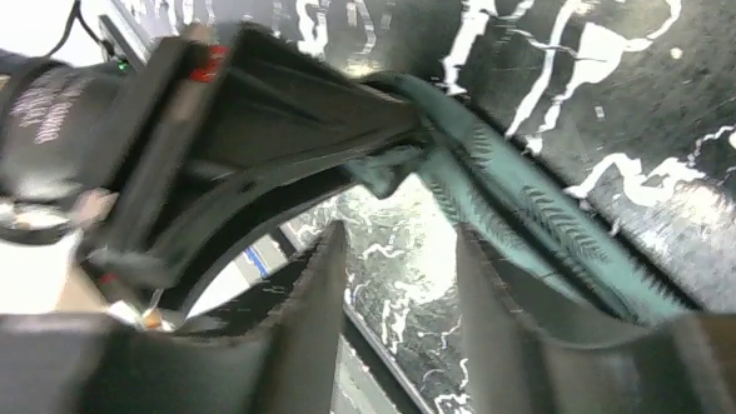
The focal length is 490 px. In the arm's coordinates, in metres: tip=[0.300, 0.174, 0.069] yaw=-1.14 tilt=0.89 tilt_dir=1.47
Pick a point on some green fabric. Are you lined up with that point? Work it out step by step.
Green fabric: pixel (485, 186)
Where the gripper would land, going straight down: (517, 169)
Gap right in the image ≈ -0.015 m
Gap up in the image ≈ -0.013 m
Image right, in the arm's axes = (cos(yaw), sin(yaw)) = (cos(-1.14), sin(-1.14)) = (0.418, -0.909)
Image up, in the arm's axes = (-sin(yaw), cos(yaw)) = (0.909, 0.418)
Move = gap right × image right + gap up × image up = -0.015 × (0.418, -0.909) + (-0.013) × (0.909, 0.418) = (-0.018, 0.008) m
New position = tip + move = (0.300, 0.174) + (-0.018, 0.008) = (0.282, 0.182) m
Length of the move = √((-0.018)² + 0.008²) = 0.01970 m
Lined up (within 0.02 m)? 0.01970 < 0.02, so yes
